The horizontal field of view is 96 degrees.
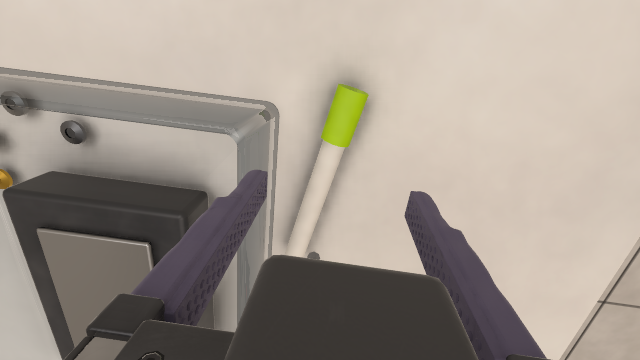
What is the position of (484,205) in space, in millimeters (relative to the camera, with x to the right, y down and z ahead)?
(157, 24, 278)

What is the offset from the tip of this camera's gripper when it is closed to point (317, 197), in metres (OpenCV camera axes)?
(-0.012, 0.008, 0.095)

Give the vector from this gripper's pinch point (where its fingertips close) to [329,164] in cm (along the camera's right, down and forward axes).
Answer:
(-0.2, -2.1, 8.1)

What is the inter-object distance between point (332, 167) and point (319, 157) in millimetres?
14

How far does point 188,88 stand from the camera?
255 millimetres

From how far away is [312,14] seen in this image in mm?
226

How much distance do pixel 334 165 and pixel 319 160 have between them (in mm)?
14

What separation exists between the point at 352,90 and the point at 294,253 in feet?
0.54

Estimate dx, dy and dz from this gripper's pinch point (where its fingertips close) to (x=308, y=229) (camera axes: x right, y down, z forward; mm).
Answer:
(-21, 40, 111)

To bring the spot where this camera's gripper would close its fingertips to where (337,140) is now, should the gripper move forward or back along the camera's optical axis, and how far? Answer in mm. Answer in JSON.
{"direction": "forward", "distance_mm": 69}

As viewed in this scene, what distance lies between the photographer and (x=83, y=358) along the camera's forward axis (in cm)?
5.9

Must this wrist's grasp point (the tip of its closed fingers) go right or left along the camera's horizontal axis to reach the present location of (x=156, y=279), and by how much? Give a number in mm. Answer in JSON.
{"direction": "left", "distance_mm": 56}

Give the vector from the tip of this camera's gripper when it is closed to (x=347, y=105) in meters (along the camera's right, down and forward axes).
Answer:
(0.011, -0.066, 0.057)

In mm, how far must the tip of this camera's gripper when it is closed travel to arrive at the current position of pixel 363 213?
130

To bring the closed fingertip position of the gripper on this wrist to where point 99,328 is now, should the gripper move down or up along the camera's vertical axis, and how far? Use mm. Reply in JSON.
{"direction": "down", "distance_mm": 25}

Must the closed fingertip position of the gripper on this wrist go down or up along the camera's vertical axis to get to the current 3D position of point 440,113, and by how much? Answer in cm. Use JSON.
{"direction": "up", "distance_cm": 6.5}

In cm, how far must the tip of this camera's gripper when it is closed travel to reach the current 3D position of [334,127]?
8.3

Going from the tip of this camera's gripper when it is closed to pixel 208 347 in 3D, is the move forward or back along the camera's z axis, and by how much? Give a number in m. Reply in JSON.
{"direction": "back", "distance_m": 0.112}

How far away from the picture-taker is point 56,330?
0.31 m

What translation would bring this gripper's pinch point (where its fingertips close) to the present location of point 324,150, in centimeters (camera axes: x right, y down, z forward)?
(-0.6, -3.3, 7.9)
